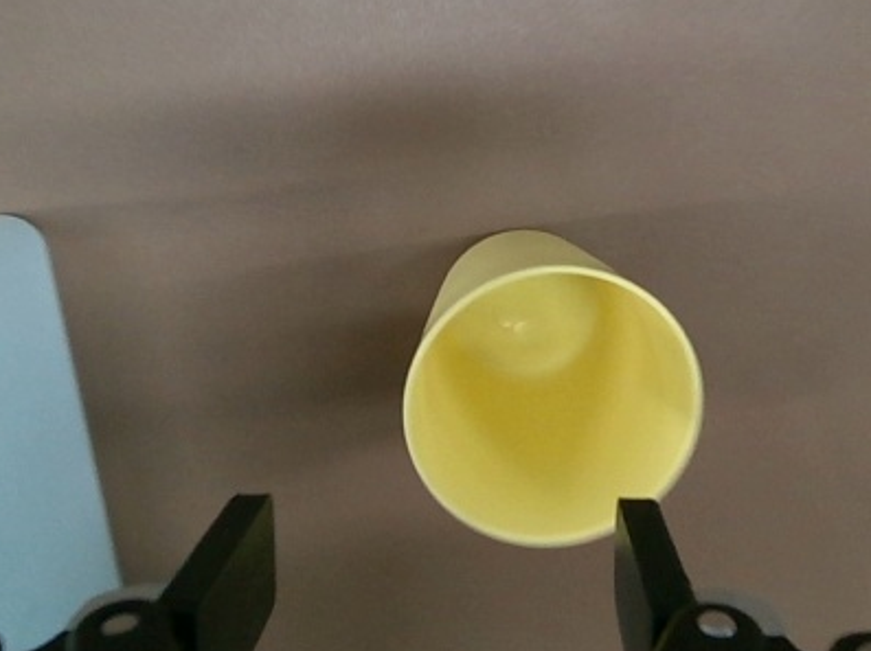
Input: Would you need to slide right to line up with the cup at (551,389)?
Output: yes
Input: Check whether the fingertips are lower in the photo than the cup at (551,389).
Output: Yes.
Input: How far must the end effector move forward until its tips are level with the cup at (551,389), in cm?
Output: 12.6cm more.
